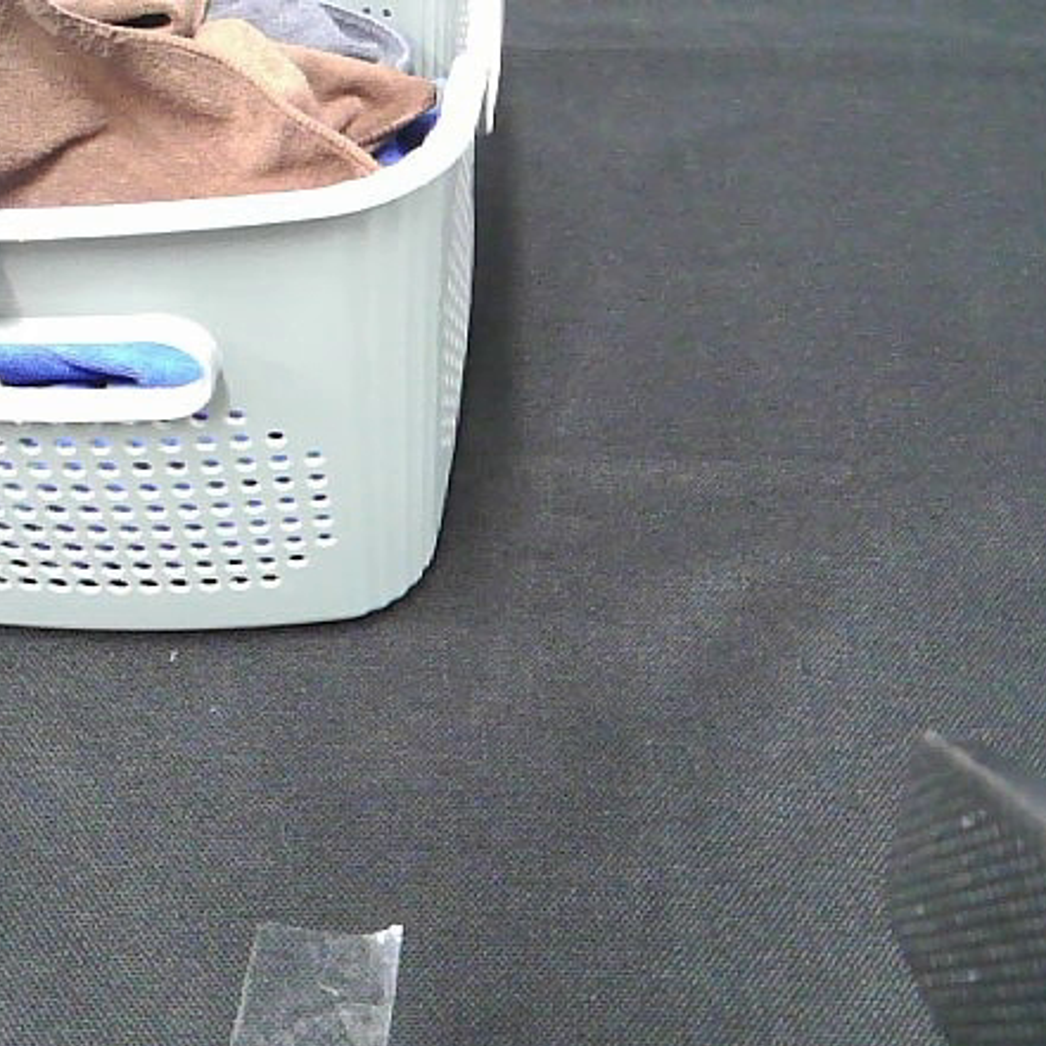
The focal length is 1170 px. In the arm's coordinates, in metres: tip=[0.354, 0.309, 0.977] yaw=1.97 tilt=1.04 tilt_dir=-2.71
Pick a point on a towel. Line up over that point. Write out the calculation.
Towel: at (131, 107)
Where the gripper would land: below the image
Gap right in the image ≈ -0.121 m
Gap up in the image ≈ 0.361 m
Image right, in the arm's axes = (cos(yaw), sin(yaw)) = (cos(1.97), sin(1.97)) = (-0.389, 0.921)
Image up, in the arm's axes = (-sin(yaw), cos(yaw)) = (-0.921, -0.389)
Move = gap right × image right + gap up × image up = -0.121 × (-0.389, 0.921) + 0.361 × (-0.921, -0.389) = (-0.285, -0.252) m
Goal = tip + move = (0.354, 0.309) + (-0.285, -0.252) = (0.069, 0.057) m
Distance to move = √((-0.285)² + (-0.252)²) = 0.380 m
Lined up to begin with (within 0.02 m)? 0.380 ≥ 0.02, so no
